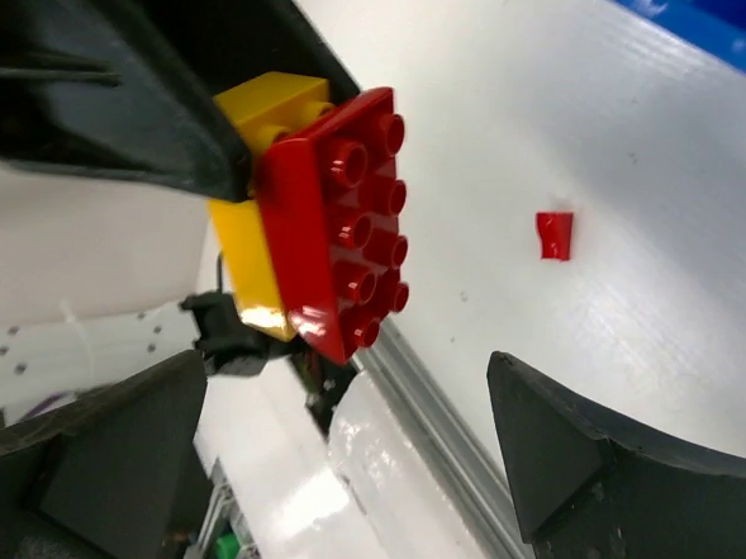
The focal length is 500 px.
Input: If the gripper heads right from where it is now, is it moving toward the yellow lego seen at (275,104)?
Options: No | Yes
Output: No
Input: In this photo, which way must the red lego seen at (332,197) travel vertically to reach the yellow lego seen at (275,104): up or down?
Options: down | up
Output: up
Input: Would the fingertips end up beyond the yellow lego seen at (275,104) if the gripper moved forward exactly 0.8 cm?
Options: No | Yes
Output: No
